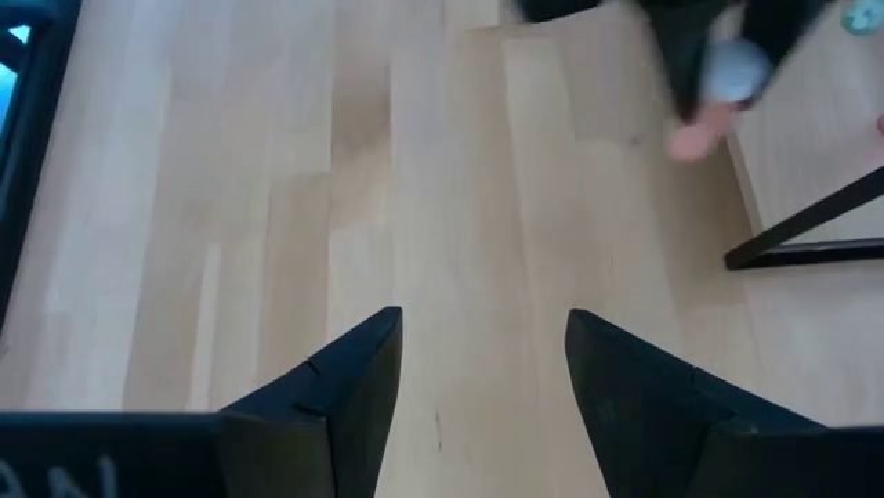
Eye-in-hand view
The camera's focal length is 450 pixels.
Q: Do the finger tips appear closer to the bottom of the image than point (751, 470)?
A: No.
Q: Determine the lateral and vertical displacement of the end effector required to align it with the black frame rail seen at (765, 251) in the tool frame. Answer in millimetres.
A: It's 176mm to the right and 32mm down in the gripper's frame.
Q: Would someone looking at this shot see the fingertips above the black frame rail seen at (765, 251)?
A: No.
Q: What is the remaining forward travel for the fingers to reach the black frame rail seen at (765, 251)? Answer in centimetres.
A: About 14.8cm, forward only.
